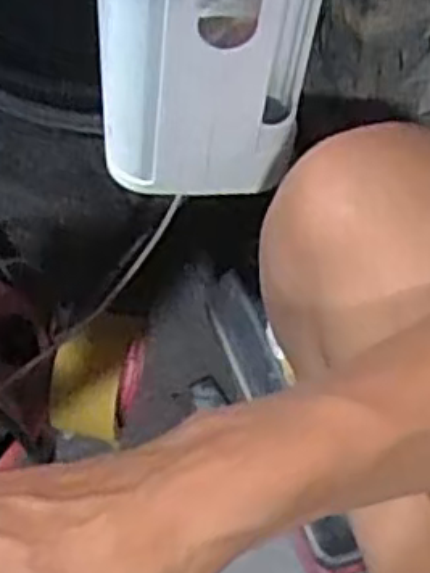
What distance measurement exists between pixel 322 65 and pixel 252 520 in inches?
11.92

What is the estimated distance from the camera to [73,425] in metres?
0.687

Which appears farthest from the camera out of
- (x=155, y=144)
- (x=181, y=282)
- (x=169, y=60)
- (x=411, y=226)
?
(x=181, y=282)

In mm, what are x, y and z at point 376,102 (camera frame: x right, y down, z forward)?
(92, -106, 529)

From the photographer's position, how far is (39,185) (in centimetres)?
82.2

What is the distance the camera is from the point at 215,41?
0.395 meters

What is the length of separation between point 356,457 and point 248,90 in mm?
193

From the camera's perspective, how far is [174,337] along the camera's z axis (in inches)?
30.34

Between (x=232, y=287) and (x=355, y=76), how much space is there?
0.489ft

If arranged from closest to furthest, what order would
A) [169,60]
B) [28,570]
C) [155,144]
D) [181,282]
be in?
1. [28,570]
2. [169,60]
3. [155,144]
4. [181,282]

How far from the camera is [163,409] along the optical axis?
0.748 metres

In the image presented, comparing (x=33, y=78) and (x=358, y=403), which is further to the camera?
(x=33, y=78)

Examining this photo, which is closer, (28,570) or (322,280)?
(28,570)

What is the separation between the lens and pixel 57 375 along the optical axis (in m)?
0.672

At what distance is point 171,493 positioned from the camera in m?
0.295

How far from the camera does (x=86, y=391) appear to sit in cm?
68.2

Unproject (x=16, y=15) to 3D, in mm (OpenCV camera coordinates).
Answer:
(-157, -215, 746)

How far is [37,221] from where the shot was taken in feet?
2.634

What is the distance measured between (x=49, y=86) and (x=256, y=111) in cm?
43.6

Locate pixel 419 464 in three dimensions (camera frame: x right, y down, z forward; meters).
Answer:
(0.069, 0.060, 0.311)

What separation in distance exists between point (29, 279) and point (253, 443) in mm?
419

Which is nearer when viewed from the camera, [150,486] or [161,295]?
[150,486]

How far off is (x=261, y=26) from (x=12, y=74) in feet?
1.592
